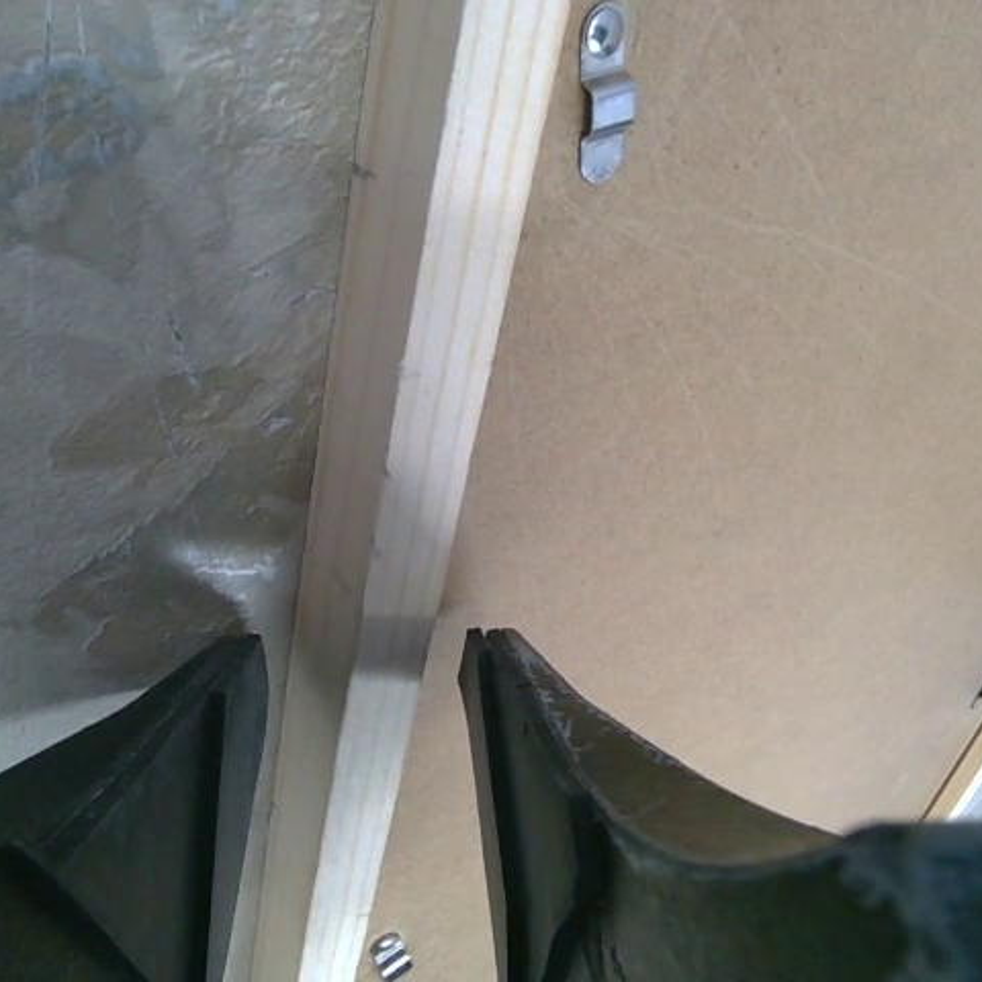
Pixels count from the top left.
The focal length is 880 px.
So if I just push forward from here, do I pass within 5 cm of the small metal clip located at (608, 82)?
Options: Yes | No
No
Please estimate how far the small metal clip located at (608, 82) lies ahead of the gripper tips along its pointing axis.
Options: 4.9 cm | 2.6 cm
4.9 cm
